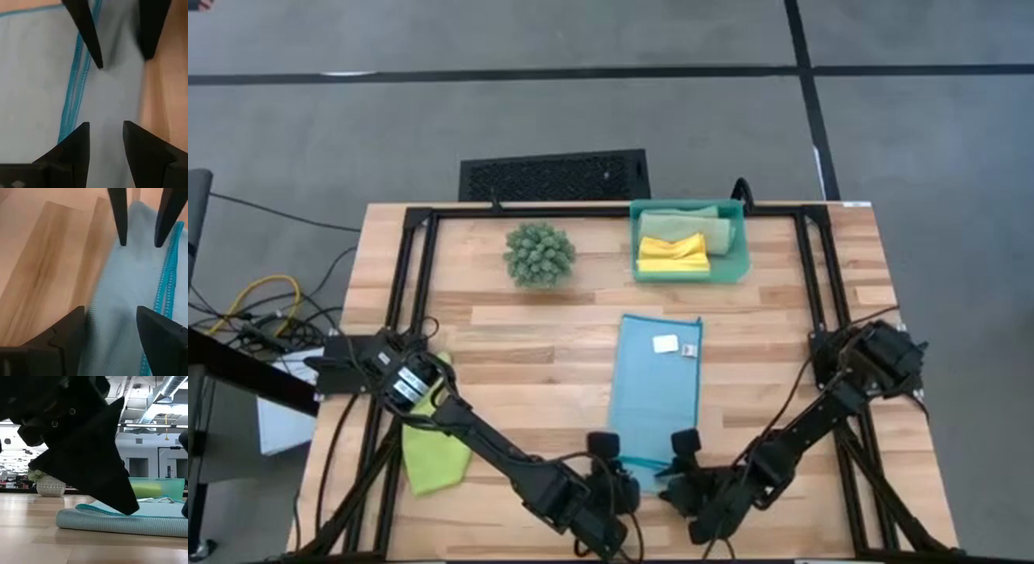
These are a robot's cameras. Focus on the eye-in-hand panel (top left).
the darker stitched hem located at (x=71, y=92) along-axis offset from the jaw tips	4 centimeters
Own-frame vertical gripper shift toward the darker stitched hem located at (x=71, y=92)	up
